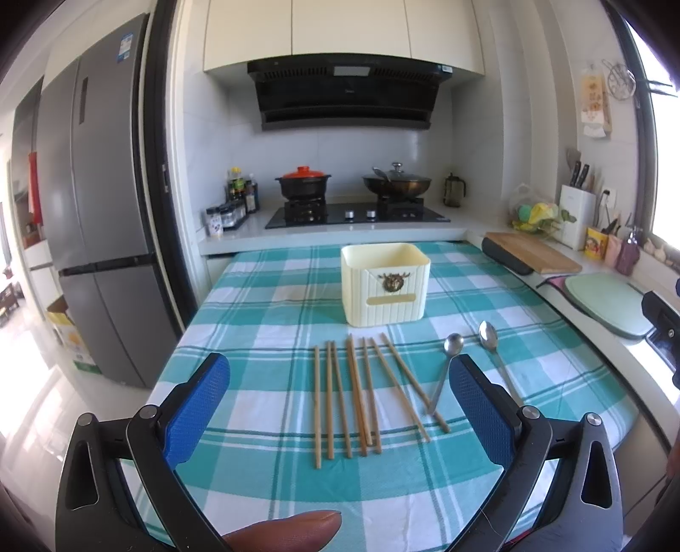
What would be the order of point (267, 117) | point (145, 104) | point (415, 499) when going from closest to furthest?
point (415, 499)
point (145, 104)
point (267, 117)

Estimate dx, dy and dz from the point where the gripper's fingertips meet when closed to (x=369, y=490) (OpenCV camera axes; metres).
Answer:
(0.035, 0.198, 0.092)

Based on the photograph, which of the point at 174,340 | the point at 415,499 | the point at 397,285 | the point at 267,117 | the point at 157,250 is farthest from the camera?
the point at 267,117

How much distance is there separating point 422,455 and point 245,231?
932 mm

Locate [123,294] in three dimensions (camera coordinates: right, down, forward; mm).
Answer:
(-940, 58, 869)

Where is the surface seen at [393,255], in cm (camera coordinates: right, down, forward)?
(12.3, -5.6, 57.0)

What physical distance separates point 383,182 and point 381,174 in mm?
145

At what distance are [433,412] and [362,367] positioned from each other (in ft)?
0.46

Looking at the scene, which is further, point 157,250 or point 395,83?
point 395,83

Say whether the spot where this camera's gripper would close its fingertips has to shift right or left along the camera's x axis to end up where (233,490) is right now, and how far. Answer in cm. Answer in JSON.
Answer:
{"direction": "left", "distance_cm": 12.1}

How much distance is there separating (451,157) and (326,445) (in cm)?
156.4

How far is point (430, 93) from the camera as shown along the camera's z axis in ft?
3.30

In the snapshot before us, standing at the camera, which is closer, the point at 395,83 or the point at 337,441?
the point at 337,441

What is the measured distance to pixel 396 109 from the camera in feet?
3.59

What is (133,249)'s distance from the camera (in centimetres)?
79.0

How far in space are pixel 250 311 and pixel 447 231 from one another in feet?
2.47

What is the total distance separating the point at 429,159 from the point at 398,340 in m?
1.26

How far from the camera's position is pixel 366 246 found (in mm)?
565

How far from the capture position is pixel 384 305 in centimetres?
49.0

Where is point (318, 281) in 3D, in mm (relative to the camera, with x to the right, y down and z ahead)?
(-49, 0, 689)

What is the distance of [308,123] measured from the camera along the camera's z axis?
1143mm

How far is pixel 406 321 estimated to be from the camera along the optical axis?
1.690 feet

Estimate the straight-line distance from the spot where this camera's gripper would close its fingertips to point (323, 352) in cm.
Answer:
32.9

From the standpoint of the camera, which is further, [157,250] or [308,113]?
[308,113]

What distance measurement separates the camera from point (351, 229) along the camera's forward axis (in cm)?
91.8

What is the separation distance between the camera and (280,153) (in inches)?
50.17

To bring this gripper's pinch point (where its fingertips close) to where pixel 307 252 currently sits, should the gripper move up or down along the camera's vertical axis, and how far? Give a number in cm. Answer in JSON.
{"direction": "up", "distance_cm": 13.1}
